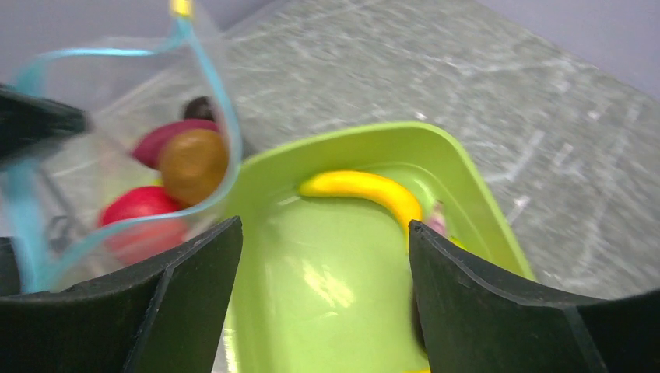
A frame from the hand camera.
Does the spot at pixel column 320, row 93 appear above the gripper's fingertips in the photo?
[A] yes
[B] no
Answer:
[A] yes
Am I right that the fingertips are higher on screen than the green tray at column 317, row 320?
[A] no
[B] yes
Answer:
[B] yes
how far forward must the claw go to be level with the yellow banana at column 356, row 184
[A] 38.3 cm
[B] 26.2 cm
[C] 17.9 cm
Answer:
[C] 17.9 cm
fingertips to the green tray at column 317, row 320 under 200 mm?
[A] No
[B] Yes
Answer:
[A] No
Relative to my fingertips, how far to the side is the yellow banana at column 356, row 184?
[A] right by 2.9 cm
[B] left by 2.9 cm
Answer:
[A] right by 2.9 cm
